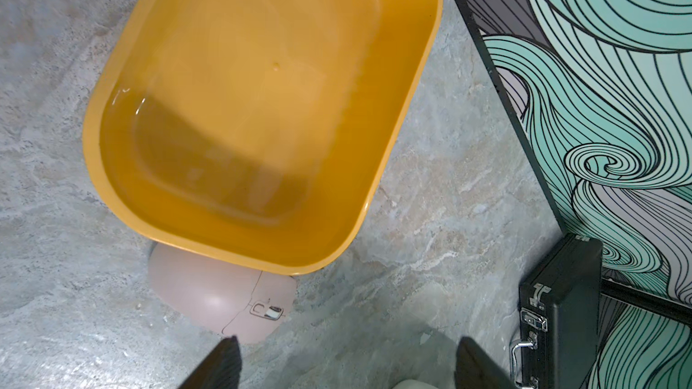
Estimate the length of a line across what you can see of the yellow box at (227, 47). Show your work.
Real size: about 16.7 cm
Edges: (133, 10), (403, 116)
Apparent size = sqrt((403 - 133)^2 + (116 - 10)^2) = 290 px
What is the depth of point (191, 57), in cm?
19.9
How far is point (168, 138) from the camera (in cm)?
19.8
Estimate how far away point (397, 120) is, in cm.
22.7
